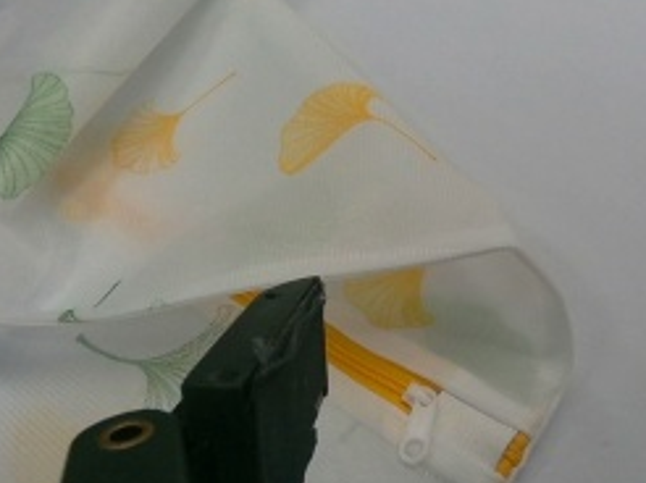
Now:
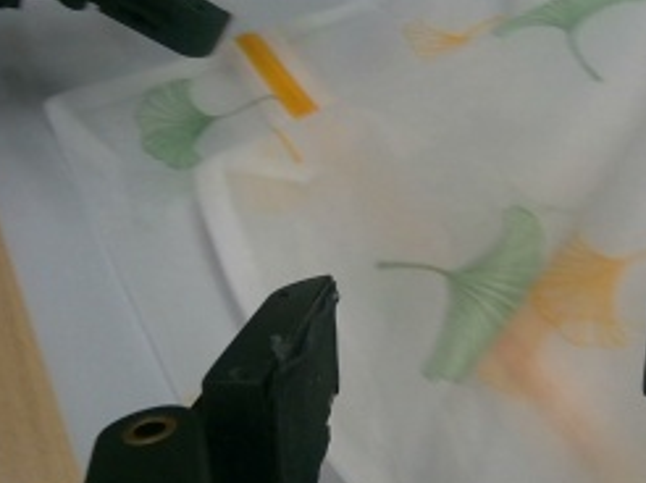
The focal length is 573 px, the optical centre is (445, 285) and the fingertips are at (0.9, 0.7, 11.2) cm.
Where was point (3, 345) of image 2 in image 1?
out of view
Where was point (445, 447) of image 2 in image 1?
[12, 251]
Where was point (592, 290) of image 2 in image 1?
[159, 138]
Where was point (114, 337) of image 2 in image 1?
out of view
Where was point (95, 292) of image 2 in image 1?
out of view
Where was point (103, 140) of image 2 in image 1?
out of view
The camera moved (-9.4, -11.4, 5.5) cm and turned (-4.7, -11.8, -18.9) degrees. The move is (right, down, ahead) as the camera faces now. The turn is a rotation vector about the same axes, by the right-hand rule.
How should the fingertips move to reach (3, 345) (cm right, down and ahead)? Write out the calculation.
Match in image 1: out of view, so can't triangulate
Estimated depth ~ 19.1 cm
Right of the camera ~ -14.9 cm
Down from the camera ~ 2.0 cm
From the fingertips = (right, down, depth) - fingertips = (-14.9, 2.0, 19.1) - (0.9, 0.7, 11.2) = (-15.8, 1.3, 7.9) cm
Between the fingers? no
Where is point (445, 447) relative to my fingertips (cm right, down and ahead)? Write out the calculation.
Match in image 1: (12, 251)
Lens distortion: small
With the camera's turn undone = (12, 251) rotated by (4.7, 11.8, 18.9) degrees = (204, 104)
Shift in y = 104 - 447 = -343 px
Pixels from centre = 104 - 285 = -181 px
Depth = (focal length * move down - pixels from centre * move ahead) / shift = (573 * (-11.4) - (-181) * 5.5) / (-343) = (-6532.2 - (-995.5)) / (-343) = -5536.7 / (-343) = 16.1 cm
Right of the camera = (x - centre x) * depth / focal length = (445 - 445) * 16.1 / 573 = 0.0 cm
Down from the camera = (y - centre y) * depth / focal length = (447 - 285) * 16.1 / 573 = 4.6 cm
From the fingertips = (right, down, depth) - fingertips = (0.0, 4.6, 16.1) - (0.9, 0.7, 11.2) = (-0.9, 3.9, 4.9) cm
Between the fingers? no
